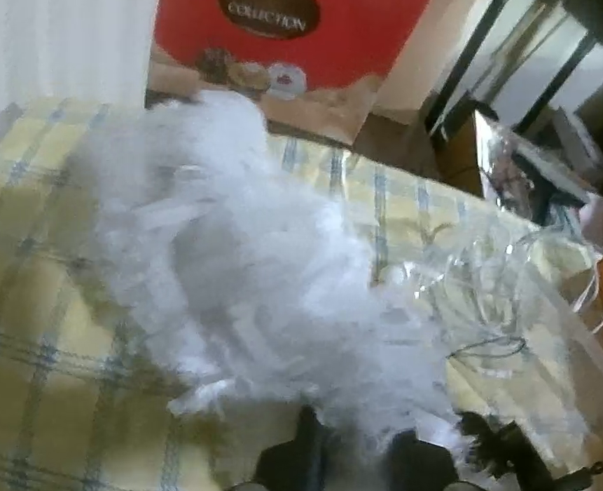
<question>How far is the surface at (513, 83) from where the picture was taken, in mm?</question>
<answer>899 mm</answer>
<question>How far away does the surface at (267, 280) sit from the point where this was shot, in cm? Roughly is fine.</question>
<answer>13 cm</answer>
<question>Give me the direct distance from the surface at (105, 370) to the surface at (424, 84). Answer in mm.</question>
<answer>580 mm</answer>
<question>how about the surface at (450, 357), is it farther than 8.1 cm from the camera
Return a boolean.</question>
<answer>true</answer>
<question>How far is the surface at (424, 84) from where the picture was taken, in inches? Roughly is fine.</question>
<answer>23 in</answer>
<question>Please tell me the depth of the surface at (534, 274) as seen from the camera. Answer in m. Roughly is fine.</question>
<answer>0.25 m</answer>
